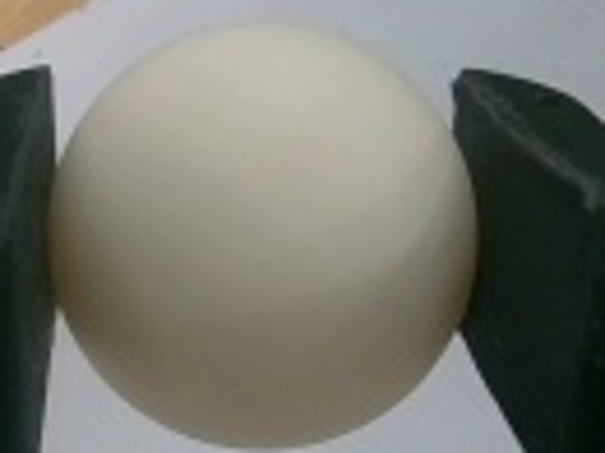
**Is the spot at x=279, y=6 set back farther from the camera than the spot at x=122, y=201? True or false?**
true

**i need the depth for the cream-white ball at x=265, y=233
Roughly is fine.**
It's 96 mm away.

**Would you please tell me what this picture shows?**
The picture shows a round, cream-white object between two dark gripper fingers, over a pale surface.

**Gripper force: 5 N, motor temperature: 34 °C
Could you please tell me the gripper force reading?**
It is 5 N.

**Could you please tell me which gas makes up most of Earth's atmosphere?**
Nitrogen makes up most of Earth's atmosphere.

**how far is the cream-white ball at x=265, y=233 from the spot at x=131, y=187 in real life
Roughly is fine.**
That's roughly 14 mm.

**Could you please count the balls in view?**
There is one ball in view.

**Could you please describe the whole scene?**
A smooth, cream-white ball sits between two dark gripper fingers, one on each side. Behind it is a plain, pale surface, with a small patch of light brown in the top left corner. The image is slightly blurry, and the lower part of the ball is in soft shade.

